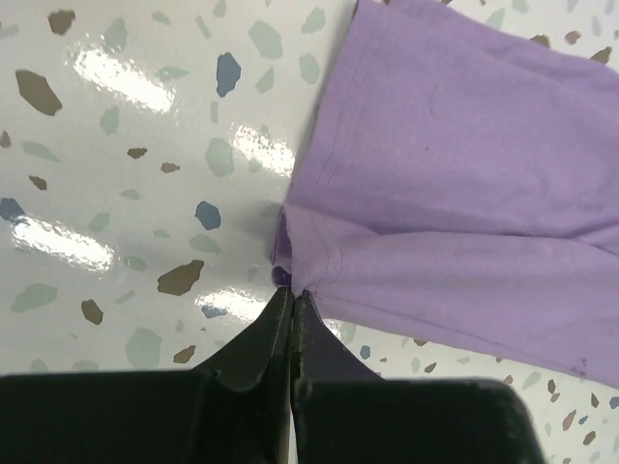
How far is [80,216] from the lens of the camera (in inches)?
7.10

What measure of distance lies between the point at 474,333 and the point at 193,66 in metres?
0.250

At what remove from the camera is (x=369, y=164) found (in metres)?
0.221

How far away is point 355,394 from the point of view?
3.3 cm

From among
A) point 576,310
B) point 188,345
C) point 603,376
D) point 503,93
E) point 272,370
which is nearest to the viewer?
point 272,370

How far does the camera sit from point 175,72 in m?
0.184

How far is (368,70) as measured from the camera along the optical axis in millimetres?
214

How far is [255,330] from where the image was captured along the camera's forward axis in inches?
3.91

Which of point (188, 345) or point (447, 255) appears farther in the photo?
point (447, 255)

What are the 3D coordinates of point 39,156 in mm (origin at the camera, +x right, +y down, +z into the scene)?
(-127, -36, 171)

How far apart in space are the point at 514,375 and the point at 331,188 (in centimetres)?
21.8

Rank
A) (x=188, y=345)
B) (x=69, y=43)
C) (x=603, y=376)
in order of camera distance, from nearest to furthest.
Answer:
(x=69, y=43) → (x=188, y=345) → (x=603, y=376)

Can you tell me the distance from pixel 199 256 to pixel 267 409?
156 mm

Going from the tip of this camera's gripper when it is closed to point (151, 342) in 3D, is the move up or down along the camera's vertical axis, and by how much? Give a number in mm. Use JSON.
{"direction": "down", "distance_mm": 33}

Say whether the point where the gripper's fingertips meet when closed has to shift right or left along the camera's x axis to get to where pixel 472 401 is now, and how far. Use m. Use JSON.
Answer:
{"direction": "right", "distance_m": 0.022}

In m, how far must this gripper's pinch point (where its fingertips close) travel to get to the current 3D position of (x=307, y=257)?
0.049

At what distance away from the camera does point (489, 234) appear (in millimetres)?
266

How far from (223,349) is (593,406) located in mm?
391

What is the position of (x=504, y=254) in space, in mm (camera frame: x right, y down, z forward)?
(134, 14, 266)

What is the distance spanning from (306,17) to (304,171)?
82 millimetres

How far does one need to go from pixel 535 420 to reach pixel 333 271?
0.244 metres

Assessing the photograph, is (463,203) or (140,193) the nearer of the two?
(140,193)

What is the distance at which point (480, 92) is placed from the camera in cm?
23.9

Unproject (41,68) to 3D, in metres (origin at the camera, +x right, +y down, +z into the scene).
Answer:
(-0.122, -0.074, 0.166)

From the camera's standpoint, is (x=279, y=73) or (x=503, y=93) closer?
(x=279, y=73)

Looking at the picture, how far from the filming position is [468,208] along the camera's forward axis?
0.830 ft

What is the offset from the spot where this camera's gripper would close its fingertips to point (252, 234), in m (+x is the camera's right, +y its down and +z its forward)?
(-0.027, -0.025, 0.061)
